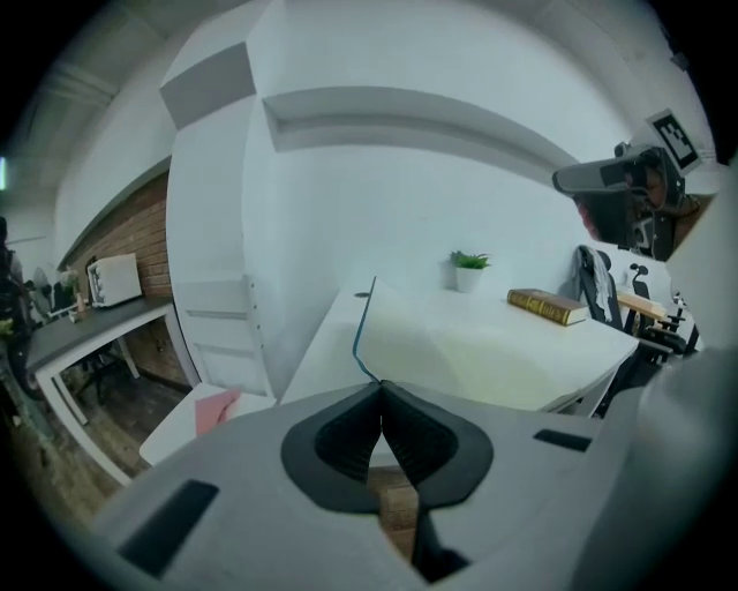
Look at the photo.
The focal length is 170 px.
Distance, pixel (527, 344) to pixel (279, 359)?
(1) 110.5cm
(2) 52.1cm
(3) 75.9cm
3

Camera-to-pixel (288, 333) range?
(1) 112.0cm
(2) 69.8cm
2

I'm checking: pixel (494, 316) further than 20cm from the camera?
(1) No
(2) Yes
2

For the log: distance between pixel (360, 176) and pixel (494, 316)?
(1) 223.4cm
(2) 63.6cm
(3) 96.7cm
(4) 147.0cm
2

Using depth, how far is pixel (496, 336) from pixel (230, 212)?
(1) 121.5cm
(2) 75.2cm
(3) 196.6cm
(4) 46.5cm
2

